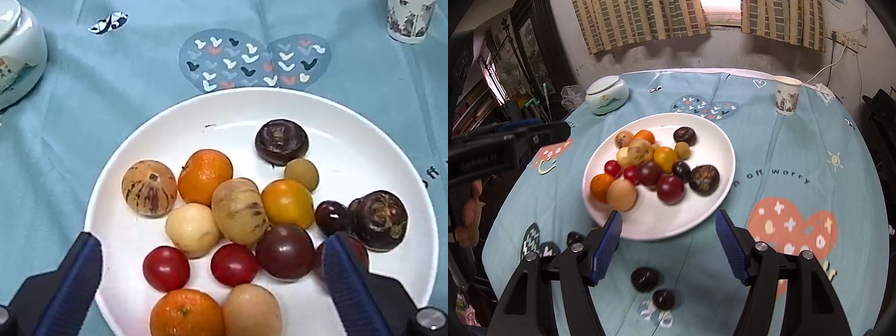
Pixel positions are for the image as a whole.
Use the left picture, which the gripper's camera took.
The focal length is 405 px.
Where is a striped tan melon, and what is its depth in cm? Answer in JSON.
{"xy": [239, 210], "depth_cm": 24.6}
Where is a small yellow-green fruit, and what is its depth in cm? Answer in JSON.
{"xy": [301, 173], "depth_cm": 29.8}
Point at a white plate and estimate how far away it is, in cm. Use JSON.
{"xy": [356, 124], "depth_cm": 32.7}
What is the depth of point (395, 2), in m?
0.428
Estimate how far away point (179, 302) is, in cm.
22.4
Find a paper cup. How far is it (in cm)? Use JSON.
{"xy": [413, 4], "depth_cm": 41.1}
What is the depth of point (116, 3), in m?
0.497
